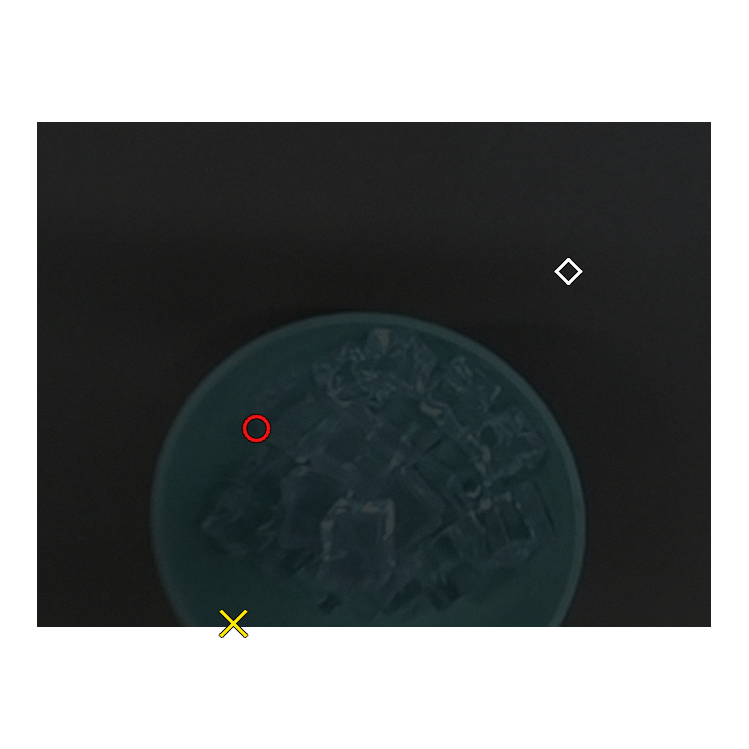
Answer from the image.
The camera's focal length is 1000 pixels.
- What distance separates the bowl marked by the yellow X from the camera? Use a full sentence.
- The distance from the camera to the bowl marked by the yellow X is 334 millimetres.
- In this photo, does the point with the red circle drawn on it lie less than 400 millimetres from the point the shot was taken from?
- yes
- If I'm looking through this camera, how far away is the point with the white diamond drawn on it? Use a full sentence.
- The point with the white diamond drawn on it lies at roughly 335 millimetres from the camera.
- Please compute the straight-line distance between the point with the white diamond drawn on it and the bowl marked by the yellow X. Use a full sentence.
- The estimated distance from the bowl marked by the yellow X to the point with the white diamond drawn on it is 162 millimetres.
